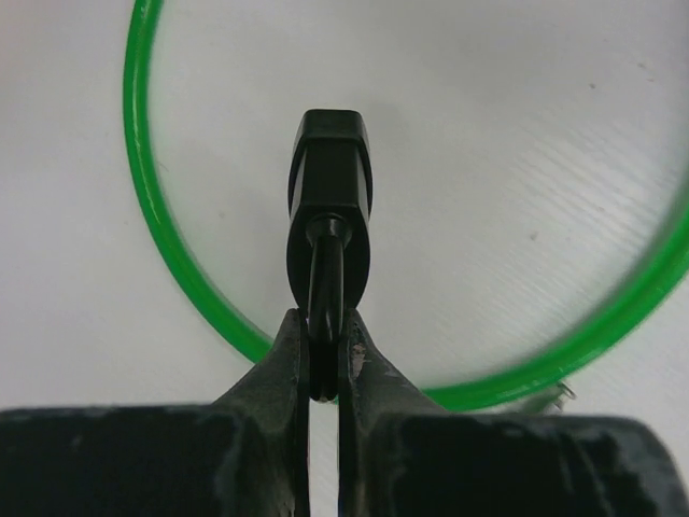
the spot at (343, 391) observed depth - 85 mm
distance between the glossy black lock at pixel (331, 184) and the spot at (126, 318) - 185 mm
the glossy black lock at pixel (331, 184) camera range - 129 mm
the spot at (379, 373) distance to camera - 94 mm
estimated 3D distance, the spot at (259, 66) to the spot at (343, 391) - 198 mm
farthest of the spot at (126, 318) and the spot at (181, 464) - The spot at (126, 318)
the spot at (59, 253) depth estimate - 266 mm
